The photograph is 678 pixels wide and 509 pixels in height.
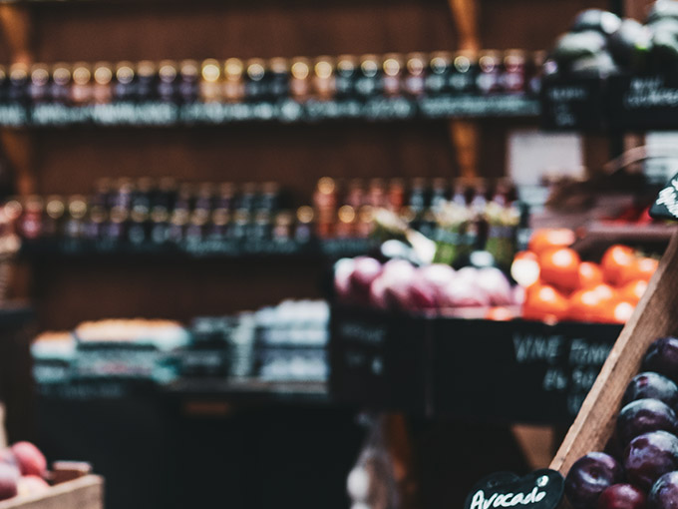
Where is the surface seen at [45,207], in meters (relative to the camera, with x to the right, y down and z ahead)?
(-1.17, -0.19, 5.80)

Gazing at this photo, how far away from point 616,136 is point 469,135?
20.5 inches

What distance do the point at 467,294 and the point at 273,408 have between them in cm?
195

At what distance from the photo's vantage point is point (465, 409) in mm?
3246

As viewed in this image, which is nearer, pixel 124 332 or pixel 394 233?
pixel 394 233

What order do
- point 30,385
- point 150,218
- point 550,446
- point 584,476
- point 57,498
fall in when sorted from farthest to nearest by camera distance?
point 150,218 → point 30,385 → point 550,446 → point 57,498 → point 584,476

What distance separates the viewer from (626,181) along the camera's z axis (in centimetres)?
385

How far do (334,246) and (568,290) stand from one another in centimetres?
211

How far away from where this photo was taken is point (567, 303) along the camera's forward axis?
323cm

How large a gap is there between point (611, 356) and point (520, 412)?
4.34ft

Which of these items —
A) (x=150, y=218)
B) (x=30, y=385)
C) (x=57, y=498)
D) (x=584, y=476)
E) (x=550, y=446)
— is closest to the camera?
(x=584, y=476)

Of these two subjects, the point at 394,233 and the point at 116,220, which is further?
the point at 116,220

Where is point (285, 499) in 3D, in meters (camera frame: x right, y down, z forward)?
(-0.19, 0.86, 5.19)

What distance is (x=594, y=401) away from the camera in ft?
5.96

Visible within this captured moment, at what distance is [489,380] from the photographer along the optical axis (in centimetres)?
321

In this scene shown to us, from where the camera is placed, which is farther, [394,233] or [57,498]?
[394,233]

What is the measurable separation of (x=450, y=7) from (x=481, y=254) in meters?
2.18

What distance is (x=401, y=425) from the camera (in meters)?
3.60

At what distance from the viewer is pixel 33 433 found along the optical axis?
4797mm

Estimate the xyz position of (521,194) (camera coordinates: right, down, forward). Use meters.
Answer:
(0.61, -0.20, 5.09)

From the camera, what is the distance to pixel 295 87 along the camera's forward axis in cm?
541

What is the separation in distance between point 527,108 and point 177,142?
147 cm

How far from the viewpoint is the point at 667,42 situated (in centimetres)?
324
